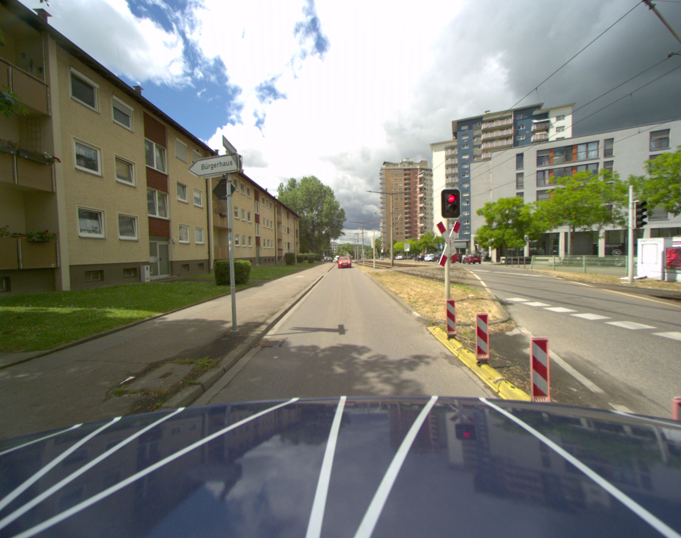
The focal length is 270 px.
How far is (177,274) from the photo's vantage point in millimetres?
17326

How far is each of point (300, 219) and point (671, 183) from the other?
58.8 meters

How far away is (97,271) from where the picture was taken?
11893 mm

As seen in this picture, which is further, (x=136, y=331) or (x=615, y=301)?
(x=615, y=301)

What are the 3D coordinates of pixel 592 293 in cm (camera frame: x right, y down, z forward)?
(937, 89, 995)

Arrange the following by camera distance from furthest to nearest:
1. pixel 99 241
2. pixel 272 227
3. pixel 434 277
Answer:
1. pixel 272 227
2. pixel 434 277
3. pixel 99 241

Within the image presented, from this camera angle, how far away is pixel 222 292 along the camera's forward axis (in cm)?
1134

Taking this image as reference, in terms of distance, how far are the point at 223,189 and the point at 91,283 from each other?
10.9m

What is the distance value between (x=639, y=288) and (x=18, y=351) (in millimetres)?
18877

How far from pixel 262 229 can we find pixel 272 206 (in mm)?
6235

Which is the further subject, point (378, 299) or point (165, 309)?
point (378, 299)

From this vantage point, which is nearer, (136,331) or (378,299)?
(136,331)

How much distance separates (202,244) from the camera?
20279mm

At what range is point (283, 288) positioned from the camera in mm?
13639

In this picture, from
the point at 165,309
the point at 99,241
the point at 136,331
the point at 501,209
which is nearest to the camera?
the point at 136,331

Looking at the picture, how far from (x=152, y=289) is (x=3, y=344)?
7.57 metres

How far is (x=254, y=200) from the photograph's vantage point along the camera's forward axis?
1243 inches

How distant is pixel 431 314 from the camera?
6653mm

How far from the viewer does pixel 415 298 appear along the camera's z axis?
9552mm

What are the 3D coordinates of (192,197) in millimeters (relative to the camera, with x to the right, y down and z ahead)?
(-10401, -5031, 19026)

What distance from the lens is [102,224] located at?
1215cm

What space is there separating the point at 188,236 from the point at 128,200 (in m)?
5.20

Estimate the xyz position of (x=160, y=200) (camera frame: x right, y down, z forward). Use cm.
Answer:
(-1114, -421, 1672)
